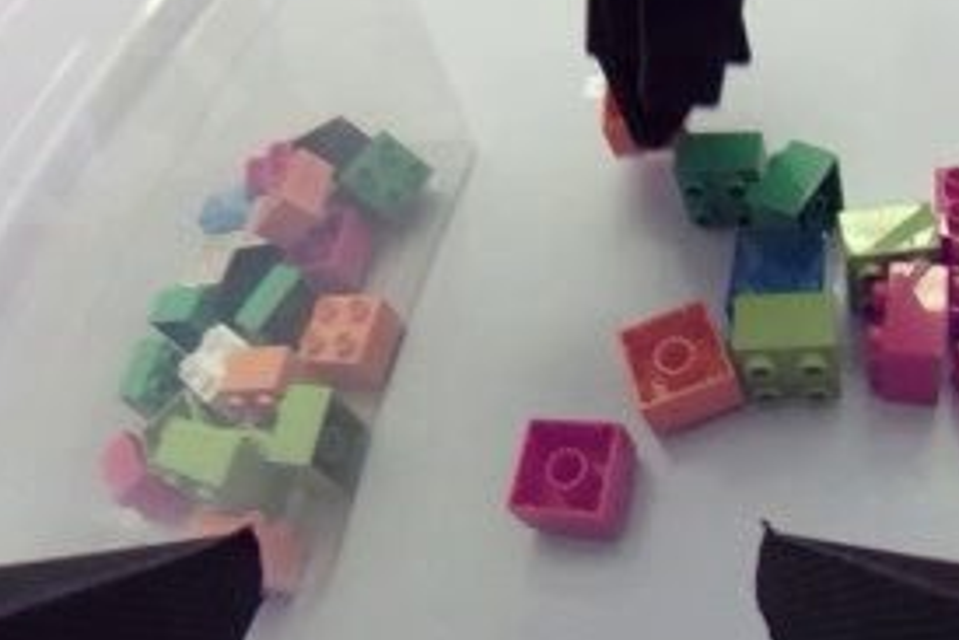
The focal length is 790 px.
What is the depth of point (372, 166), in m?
0.293
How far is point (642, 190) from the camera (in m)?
0.318
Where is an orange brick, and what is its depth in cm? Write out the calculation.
Location: (348, 347)
Opposite edges: (337, 382), (366, 296)
Apparent size = sqrt((366 - 337)**2 + (382 - 296)**2) = 91 px
Real size ~ 3.4 cm
Distance = focal length * real size / apparent size = 790 * 3.4 / 91 = 29.5 cm
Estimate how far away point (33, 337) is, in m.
0.159
